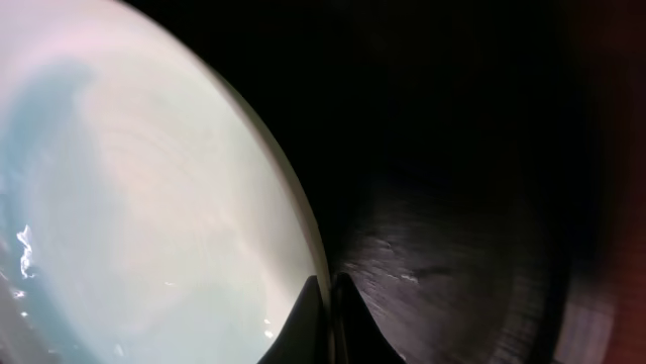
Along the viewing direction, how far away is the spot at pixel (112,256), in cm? 14.9
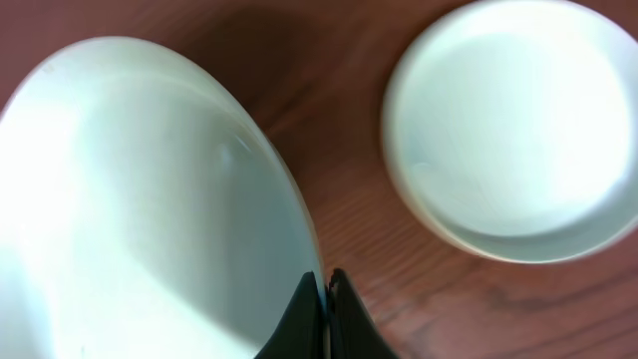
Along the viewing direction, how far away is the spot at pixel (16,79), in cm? 27.9
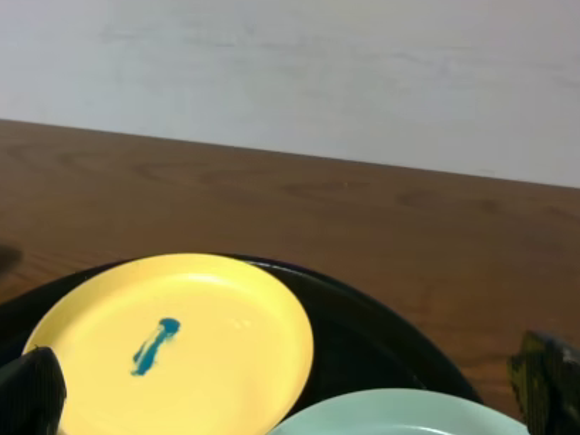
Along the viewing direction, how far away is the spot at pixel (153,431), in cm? 26.6
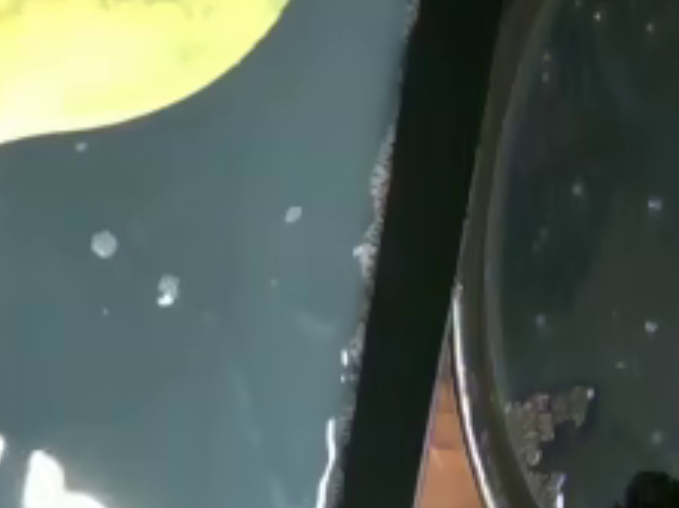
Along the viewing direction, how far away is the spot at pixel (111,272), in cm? 23.5
